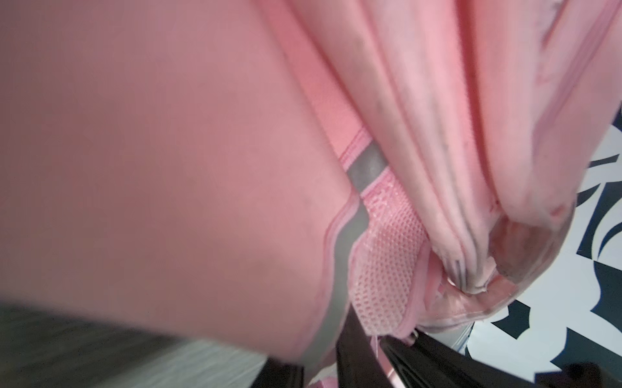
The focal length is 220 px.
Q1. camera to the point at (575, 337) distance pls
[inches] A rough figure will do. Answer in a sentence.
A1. The point at (575, 337) sits 20 in from the camera.

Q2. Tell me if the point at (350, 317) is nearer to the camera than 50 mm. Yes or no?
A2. no

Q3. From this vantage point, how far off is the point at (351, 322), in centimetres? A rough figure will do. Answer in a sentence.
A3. The distance from the camera to the point at (351, 322) is 7 cm.

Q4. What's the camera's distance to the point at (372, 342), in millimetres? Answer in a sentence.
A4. The point at (372, 342) has a depth from the camera of 107 mm.

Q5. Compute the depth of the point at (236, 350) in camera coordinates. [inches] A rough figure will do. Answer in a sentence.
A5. The z-distance from the camera to the point at (236, 350) is 4 in.

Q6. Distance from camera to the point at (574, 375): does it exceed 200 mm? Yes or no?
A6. no

